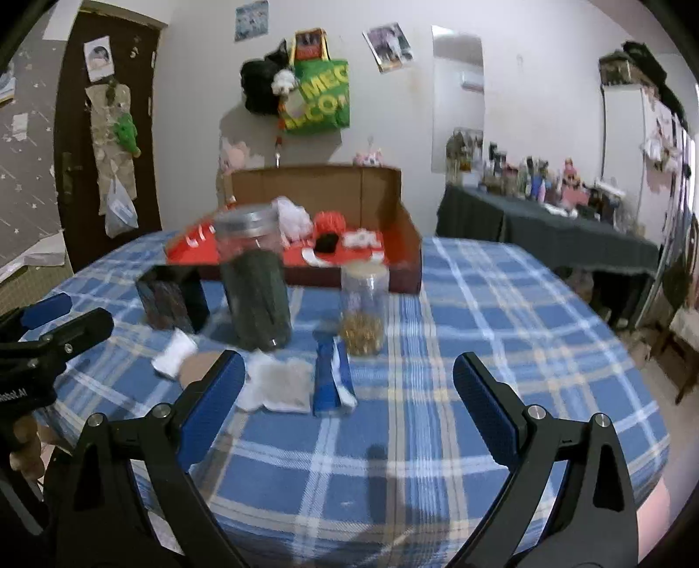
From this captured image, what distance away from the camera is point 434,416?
0.174 m

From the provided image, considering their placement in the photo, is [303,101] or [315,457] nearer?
[315,457]

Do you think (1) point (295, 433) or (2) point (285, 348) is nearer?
(1) point (295, 433)

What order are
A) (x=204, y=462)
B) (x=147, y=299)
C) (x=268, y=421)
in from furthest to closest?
(x=147, y=299) > (x=268, y=421) > (x=204, y=462)

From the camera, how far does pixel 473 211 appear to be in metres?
0.985

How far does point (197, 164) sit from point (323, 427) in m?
1.707

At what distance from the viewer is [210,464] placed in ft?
0.428

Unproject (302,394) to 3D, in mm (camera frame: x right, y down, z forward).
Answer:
(-34, 88, 189)

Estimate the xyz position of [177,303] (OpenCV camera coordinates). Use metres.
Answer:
(-0.173, 0.026, 0.236)

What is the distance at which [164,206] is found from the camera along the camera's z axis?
1.504 metres

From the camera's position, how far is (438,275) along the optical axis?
1.257 feet

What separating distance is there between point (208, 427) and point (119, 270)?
20.34 inches

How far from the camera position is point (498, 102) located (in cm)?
109.4

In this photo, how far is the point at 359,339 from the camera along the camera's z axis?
0.765ft

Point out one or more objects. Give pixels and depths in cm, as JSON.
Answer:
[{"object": "blue packet", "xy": [332, 378], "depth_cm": 19.5}, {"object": "dark-clothed side table", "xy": [546, 227], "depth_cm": 73.0}]

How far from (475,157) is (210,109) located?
1.550 m

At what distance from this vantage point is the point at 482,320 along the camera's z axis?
0.928 feet

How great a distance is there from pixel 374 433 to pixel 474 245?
0.458 m
